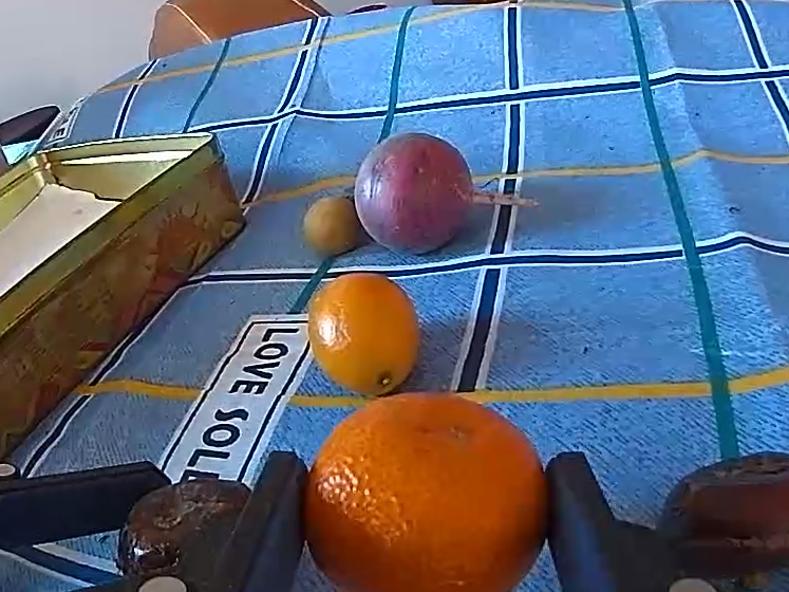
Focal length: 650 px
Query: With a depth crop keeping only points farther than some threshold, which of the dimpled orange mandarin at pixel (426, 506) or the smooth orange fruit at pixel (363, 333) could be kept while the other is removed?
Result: The smooth orange fruit.
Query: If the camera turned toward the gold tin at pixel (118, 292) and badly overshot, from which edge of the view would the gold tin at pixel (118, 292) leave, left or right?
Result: Right.
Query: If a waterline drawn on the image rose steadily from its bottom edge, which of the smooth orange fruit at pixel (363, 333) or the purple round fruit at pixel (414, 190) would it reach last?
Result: The purple round fruit.
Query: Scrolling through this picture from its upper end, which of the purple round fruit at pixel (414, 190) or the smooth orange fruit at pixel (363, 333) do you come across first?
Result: The purple round fruit.
